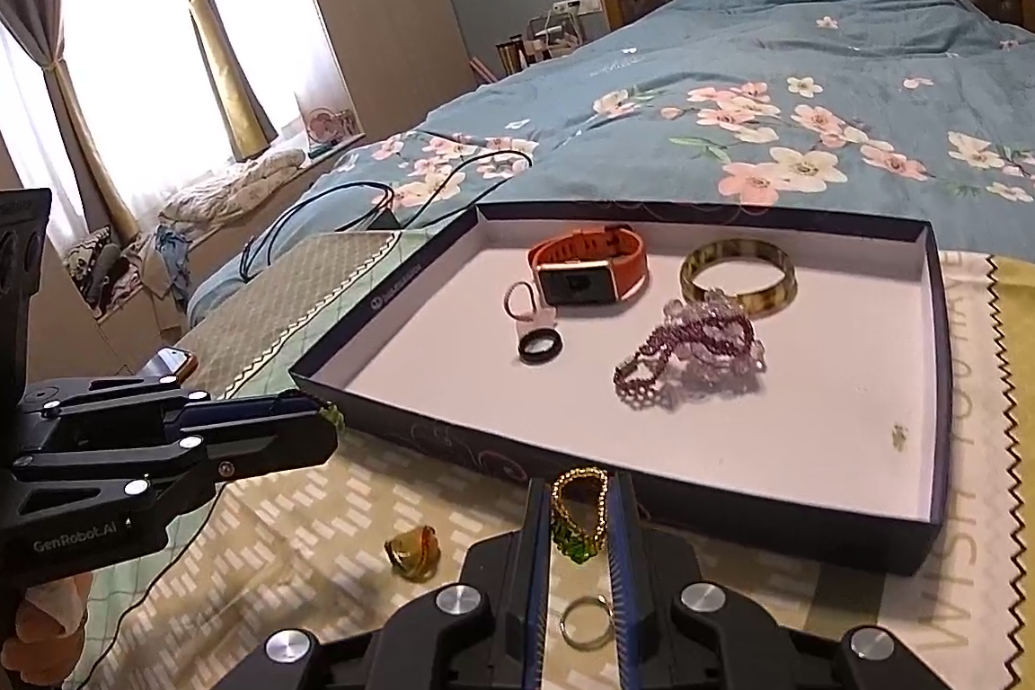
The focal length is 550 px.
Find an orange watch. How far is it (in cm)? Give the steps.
Location: (588, 267)
Opposite edges: (534, 276), (646, 259)
Apparent size = √((646 - 534)² + (276 - 259)²) = 113 px
Physical size ≈ 6.1 cm
Depth = focal length · physical size / apparent size = 550 · 6.1 / 113 = 29.7 cm
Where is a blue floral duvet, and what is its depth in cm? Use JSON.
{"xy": [883, 96], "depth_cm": 74.9}
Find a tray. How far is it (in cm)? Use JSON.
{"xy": [828, 461], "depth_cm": 18.9}
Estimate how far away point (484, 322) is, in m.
0.313
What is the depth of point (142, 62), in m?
1.573
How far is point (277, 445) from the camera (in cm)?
15.6
